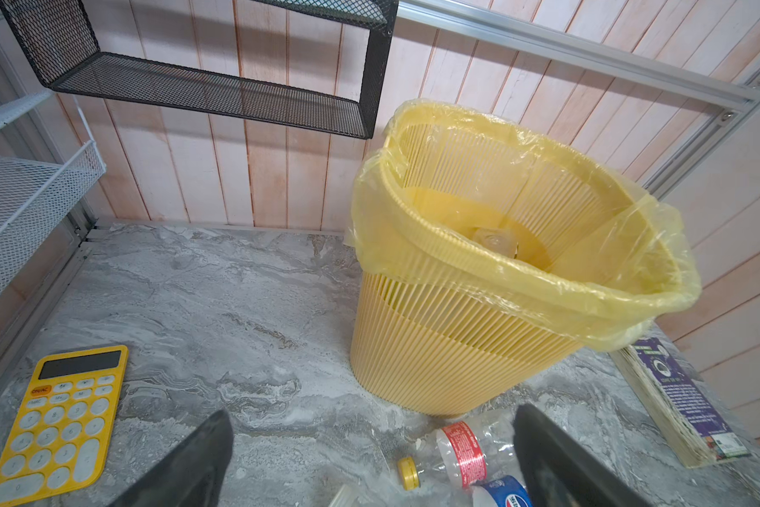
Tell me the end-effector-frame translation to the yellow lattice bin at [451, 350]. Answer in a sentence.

Move the gripper 7.4 cm to the right, 10.0 cm down and 13.9 cm forward.

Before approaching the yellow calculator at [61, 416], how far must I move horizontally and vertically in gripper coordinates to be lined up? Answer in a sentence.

Aligning the claw with the yellow calculator at [61, 416] in gripper coordinates takes 33.5 cm to the left and 19.3 cm down.

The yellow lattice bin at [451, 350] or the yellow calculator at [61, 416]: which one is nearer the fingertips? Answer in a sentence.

My pick is the yellow lattice bin.

